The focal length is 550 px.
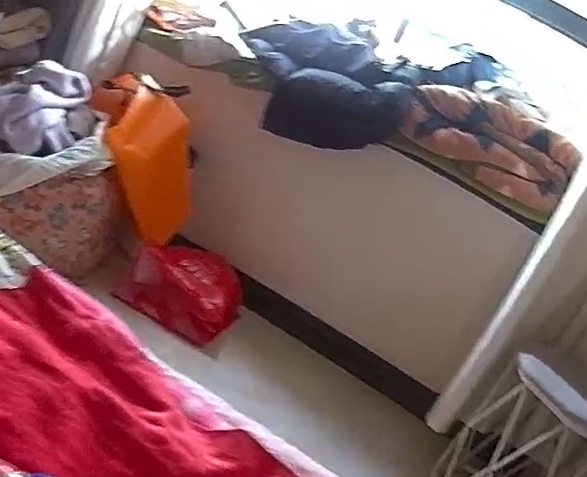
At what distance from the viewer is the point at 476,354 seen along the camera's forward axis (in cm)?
122.6

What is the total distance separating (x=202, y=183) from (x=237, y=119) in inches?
9.36

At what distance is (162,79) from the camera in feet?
5.66

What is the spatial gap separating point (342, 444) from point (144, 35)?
4.743 ft

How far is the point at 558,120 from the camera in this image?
143.3 centimetres

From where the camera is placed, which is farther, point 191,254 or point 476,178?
point 191,254

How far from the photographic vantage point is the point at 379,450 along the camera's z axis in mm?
1326

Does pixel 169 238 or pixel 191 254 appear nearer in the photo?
pixel 191 254

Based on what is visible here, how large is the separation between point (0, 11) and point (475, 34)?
5.609 feet

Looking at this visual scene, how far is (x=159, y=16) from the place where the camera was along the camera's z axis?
1.77 m

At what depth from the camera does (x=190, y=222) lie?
174.7 centimetres

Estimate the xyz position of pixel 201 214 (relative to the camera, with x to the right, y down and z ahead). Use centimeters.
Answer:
(-29.1, -8.1, 173.7)

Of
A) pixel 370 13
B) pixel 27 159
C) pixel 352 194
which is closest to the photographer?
pixel 27 159

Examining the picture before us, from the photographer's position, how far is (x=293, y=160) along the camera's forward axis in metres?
1.60

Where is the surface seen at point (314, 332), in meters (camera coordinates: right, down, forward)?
(0.065, 0.287, 1.663)

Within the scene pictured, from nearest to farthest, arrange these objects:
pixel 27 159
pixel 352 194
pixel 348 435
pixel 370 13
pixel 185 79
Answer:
1. pixel 27 159
2. pixel 348 435
3. pixel 352 194
4. pixel 185 79
5. pixel 370 13

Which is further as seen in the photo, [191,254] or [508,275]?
[191,254]

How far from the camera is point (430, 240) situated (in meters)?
1.49

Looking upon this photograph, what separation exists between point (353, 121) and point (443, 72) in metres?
0.34

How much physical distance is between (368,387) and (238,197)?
2.292 feet

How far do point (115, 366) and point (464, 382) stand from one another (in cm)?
104.4

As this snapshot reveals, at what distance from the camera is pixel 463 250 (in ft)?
4.77

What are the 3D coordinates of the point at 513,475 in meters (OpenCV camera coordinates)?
(0.654, 0.638, 1.369)
